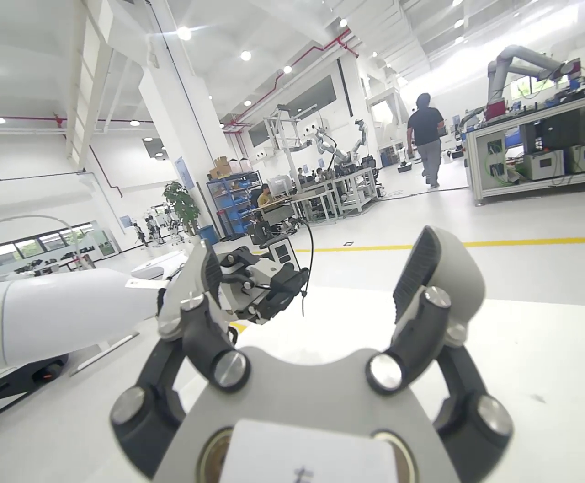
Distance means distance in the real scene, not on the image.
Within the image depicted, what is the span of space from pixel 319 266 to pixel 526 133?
2.918m

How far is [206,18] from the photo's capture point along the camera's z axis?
4306 mm

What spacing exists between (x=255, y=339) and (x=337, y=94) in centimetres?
704.2

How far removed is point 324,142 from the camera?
3.785 metres

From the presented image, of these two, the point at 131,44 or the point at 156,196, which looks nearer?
the point at 131,44

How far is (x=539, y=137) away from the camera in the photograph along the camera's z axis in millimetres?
2374

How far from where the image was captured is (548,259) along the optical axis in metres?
1.382

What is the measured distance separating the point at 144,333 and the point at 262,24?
6307 mm

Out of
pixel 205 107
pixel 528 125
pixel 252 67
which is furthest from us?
pixel 252 67

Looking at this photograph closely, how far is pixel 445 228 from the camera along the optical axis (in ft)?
7.466

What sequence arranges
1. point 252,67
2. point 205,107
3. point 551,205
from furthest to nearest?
point 252,67
point 205,107
point 551,205

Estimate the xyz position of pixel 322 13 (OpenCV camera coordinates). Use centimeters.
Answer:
(27.8, -462.1, 442.5)

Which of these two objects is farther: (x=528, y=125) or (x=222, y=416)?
(x=528, y=125)

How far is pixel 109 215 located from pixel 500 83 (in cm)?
863.1

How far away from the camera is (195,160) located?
460.5 centimetres

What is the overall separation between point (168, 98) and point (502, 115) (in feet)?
18.721

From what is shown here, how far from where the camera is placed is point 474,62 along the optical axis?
16.960 ft

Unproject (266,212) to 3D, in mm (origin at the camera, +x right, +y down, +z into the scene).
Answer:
(-890, -274, 4140)

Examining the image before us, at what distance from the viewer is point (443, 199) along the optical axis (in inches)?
127.70

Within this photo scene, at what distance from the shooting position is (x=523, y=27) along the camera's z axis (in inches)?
176.20

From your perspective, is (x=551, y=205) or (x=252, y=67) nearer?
(x=551, y=205)

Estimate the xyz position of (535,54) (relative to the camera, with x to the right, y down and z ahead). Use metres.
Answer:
(2.509, -1.907, 2.238)

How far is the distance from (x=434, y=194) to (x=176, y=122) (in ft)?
17.626
